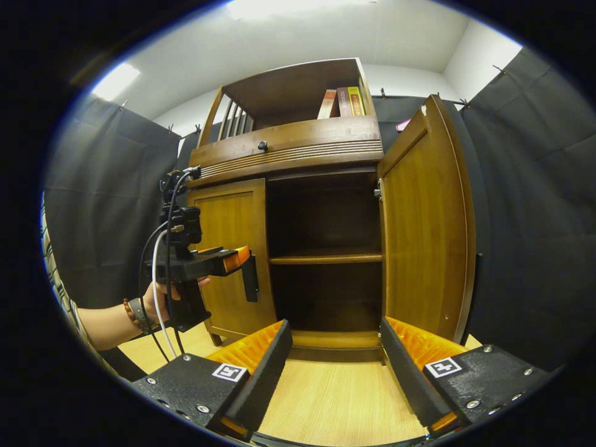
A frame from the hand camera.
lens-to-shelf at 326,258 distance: 0.44 m.
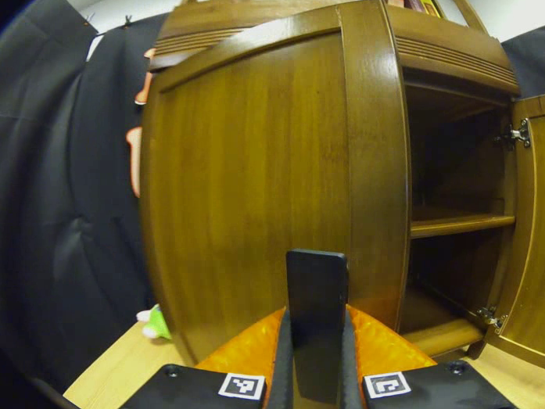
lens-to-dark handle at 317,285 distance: 0.12 m.
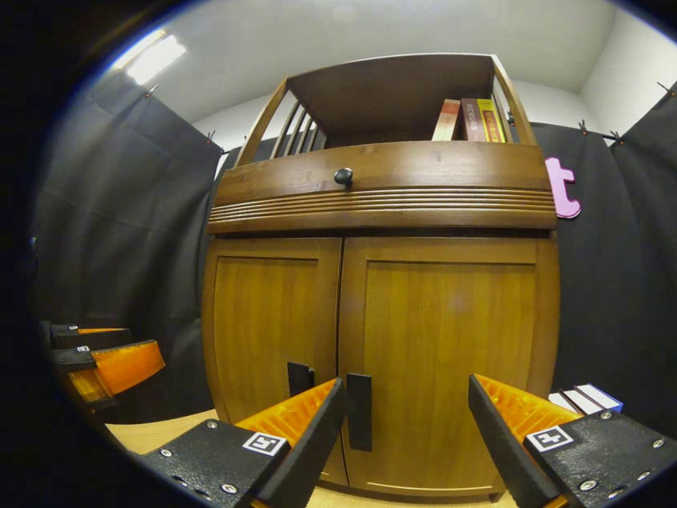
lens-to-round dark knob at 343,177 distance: 0.35 m.
